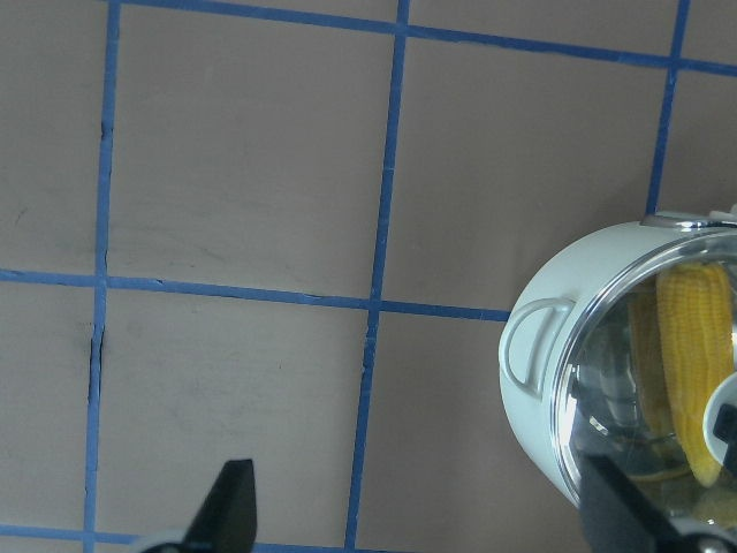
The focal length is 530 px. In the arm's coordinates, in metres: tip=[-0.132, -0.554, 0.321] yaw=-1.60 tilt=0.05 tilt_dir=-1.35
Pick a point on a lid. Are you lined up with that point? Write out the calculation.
Lid: at (651, 350)
Spot straight below the gripper: (370, 308)
Error right in the image ~ 0.236 m
Error up in the image ~ -0.032 m
Image right, in the arm's axes = (cos(yaw), sin(yaw)) = (cos(-1.60), sin(-1.60)) = (-0.029, -1.000)
Image up, in the arm's axes = (-sin(yaw), cos(yaw)) = (1.000, -0.029)
Move = error right * image right + error up * image up = 0.236 * (-0.029, -1.000) + (-0.032) * (1.000, -0.029) = (-0.039, -0.235) m
Goal = tip + move = (-0.132, -0.554) + (-0.039, -0.235) = (-0.171, -0.789) m
Distance to move = sqrt((-0.039)**2 + (-0.235)**2) = 0.238 m
Lined up (within 0.02 m)? 0.238 >= 0.02, so no
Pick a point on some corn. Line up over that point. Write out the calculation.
Corn: at (694, 293)
Spot straight below the gripper: (370, 308)
Error right in the image ~ 0.241 m
Error up in the image ~ 0.022 m
Image right, in the arm's axes = (cos(yaw), sin(yaw)) = (cos(-1.60), sin(-1.60)) = (-0.029, -1.000)
Image up, in the arm's axes = (-sin(yaw), cos(yaw)) = (1.000, -0.029)
Move = error right * image right + error up * image up = 0.241 * (-0.029, -1.000) + 0.022 * (1.000, -0.029) = (0.015, -0.242) m
Goal = tip + move = (-0.132, -0.554) + (0.015, -0.242) = (-0.117, -0.796) m
Distance to move = sqrt(0.015**2 + (-0.242)**2) = 0.242 m
Lined up to begin with (within 0.02 m)? 0.242 >= 0.02, so no
